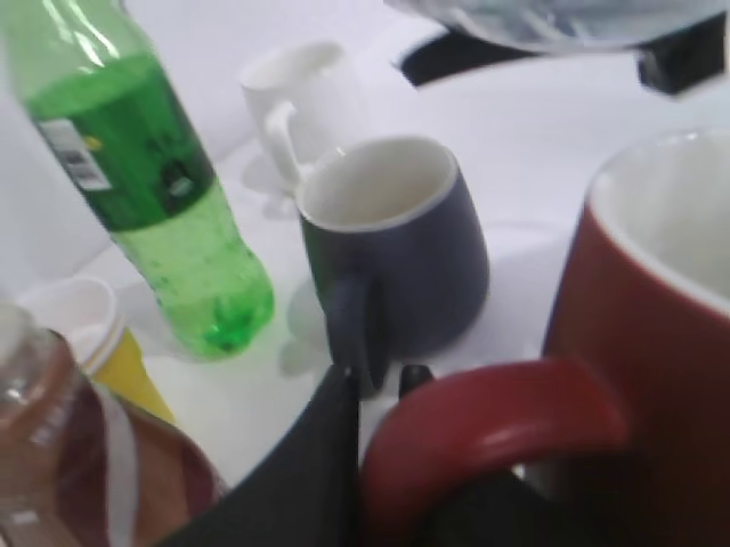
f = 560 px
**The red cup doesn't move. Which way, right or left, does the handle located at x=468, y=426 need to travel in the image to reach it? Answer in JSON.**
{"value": "right"}

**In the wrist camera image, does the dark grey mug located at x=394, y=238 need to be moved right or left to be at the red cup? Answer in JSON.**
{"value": "right"}

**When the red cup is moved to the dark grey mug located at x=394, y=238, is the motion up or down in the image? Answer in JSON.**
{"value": "up"}

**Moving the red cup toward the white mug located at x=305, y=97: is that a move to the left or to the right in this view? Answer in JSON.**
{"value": "left"}

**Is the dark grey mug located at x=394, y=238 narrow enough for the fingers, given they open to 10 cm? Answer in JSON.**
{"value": true}

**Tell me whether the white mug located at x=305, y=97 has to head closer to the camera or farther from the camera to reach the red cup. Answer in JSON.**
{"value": "closer"}

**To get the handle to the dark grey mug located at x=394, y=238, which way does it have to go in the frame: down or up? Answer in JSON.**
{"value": "up"}

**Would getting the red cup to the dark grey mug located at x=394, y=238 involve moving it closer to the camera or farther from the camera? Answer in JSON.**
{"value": "farther"}

